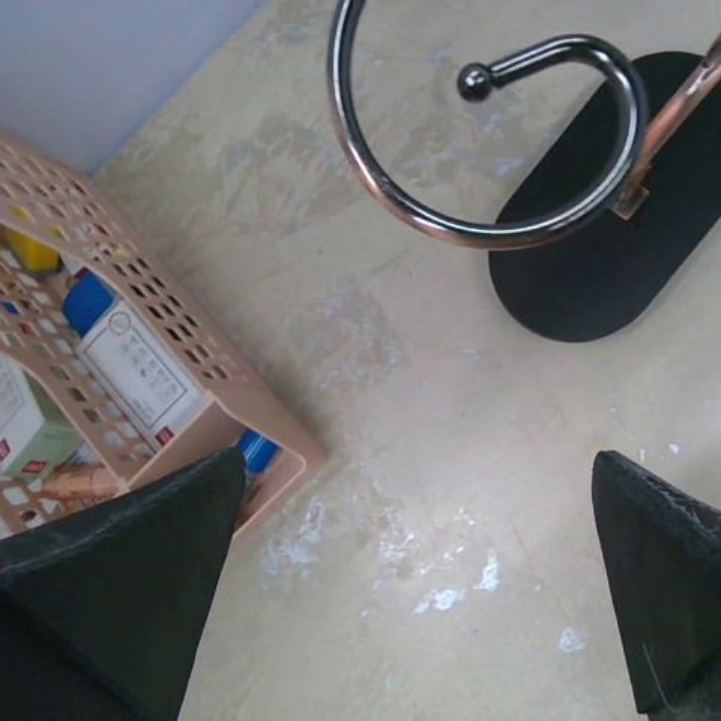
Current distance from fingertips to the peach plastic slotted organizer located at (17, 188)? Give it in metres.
0.375

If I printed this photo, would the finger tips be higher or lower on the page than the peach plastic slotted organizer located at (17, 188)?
lower

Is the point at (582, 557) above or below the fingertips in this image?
below

